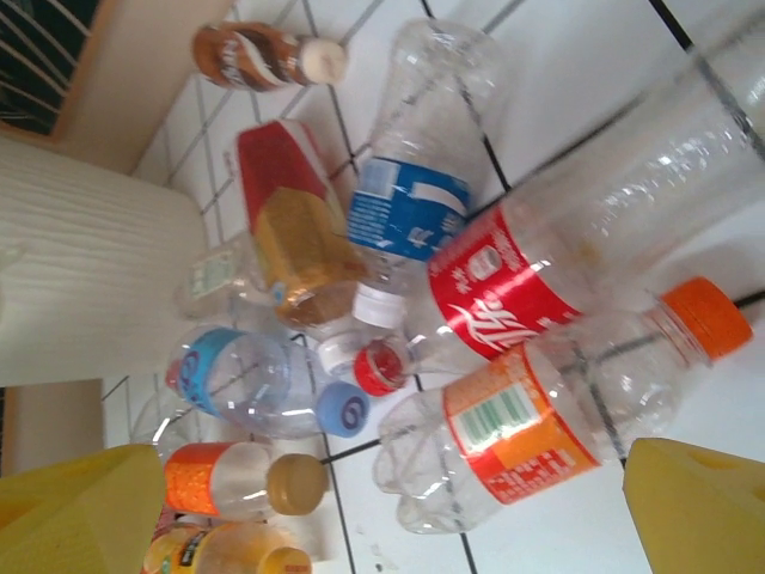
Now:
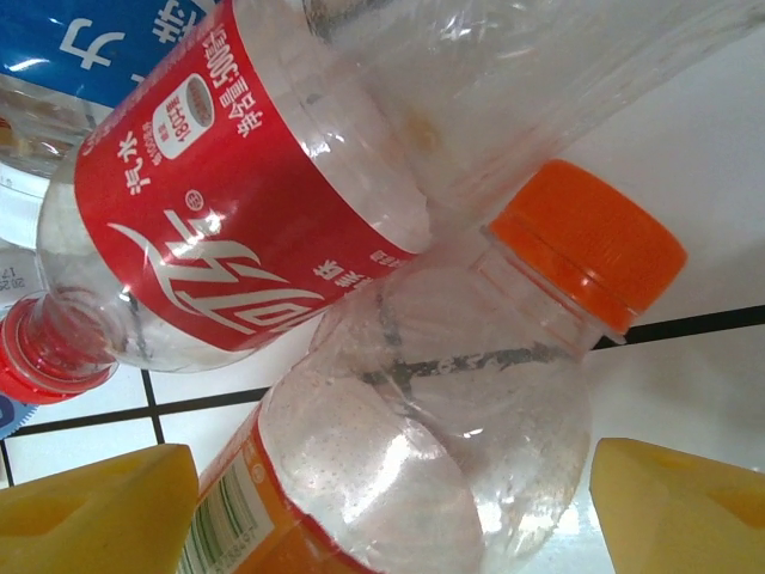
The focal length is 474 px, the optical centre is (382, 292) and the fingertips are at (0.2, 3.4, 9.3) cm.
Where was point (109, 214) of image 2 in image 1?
[449, 301]
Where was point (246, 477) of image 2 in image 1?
[523, 393]
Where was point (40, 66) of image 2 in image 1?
[390, 245]
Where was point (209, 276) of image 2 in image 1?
[492, 326]
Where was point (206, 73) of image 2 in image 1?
[494, 245]
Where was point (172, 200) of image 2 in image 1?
[480, 295]
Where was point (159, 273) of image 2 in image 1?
[471, 325]
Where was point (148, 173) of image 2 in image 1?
[470, 285]
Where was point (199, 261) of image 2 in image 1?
[489, 319]
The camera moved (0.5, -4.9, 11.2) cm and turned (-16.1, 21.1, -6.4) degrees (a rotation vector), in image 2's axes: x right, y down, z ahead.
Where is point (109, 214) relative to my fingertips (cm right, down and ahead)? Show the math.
In image 1: (449, 301)
Lens distortion: small
Without the rotation = (449, 301) rotated by (16.1, -21.1, 6.4) degrees = (277, 160)
Disparity in x = 277 - 109 = 168 px
Pixels from centre = 277 - 382 = -105 px
Depth = (focal length * move right - pixels from centre * move ahead) / disparity = (474 * 0.5 - (-105) * 11.2) / 168 = (237 - (-1176)) / 168 = 1413 / 168 = 8.4 cm
Right of the camera = (x - centre x) * depth / focal length = (109 - 382) * 8.4 / 474 = -4.8 cm
Down from the camera = (y - centre y) * depth / focal length = (214 - 292) * 8.4 / 474 = -1.4 cm
From the fingertips = (right, down, depth) - fingertips = (-4.8, -1.4, 8.4) - (0.2, 3.4, 9.3) = (-5.0, -4.8, -0.9) cm
If I closed now, would that point be between the fingertips? no
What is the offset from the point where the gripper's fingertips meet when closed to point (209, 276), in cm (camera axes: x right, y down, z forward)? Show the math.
In image 1: (492, 326)
Lens distortion: small
Without the rotation = (492, 326) rotated by (16.1, -21.1, 6.4) degrees = (318, 193)
Disparity in x = 318 - 209 = 109 px
Pixels from centre = 318 - 382 = -64 px
Depth = (focal length * move right - pixels from centre * move ahead) / disparity = (474 * 0.5 - (-64) * 11.2) / 109 = (237 - (-716.8)) / 109 = 953.8 / 109 = 8.8 cm
Right of the camera = (x - centre x) * depth / focal length = (209 - 382) * 8.8 / 474 = -3.2 cm
Down from the camera = (y - centre y) * depth / focal length = (276 - 292) * 8.8 / 474 = -0.3 cm
From the fingertips = (right, down, depth) - fingertips = (-3.2, -0.3, 8.8) - (0.2, 3.4, 9.3) = (-3.4, -3.7, -0.5) cm
If I closed now, would that point be between the fingertips? no
